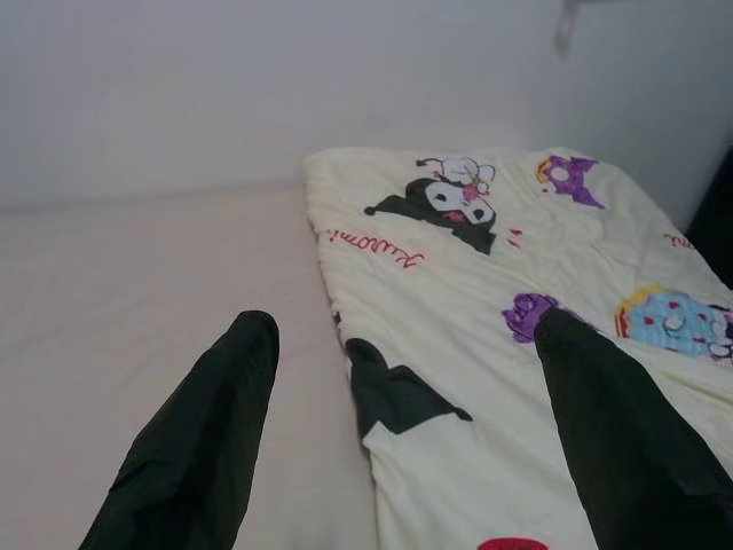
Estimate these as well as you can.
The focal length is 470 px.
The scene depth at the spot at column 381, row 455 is 42 centimetres.
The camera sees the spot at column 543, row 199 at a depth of 77 centimetres.
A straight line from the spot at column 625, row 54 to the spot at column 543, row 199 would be 37 centimetres long.
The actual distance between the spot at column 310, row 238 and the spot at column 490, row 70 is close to 46 centimetres.
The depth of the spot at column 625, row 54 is 88 centimetres.
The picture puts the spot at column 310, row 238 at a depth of 74 centimetres.
